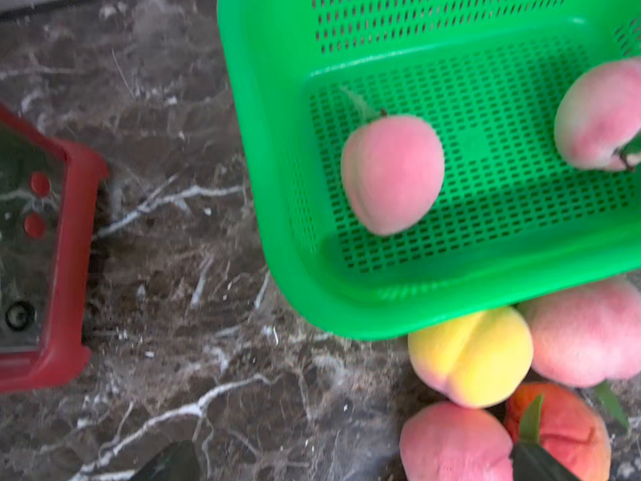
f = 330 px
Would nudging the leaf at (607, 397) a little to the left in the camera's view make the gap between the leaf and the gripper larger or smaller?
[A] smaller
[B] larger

[A]

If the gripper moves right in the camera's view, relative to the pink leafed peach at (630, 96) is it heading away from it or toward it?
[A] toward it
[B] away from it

[A]

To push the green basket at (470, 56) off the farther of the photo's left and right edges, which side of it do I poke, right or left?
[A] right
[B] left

[A]

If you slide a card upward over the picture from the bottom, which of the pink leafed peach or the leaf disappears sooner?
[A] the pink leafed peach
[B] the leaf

[B]

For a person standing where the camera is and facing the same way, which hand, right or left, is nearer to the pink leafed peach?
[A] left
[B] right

[B]

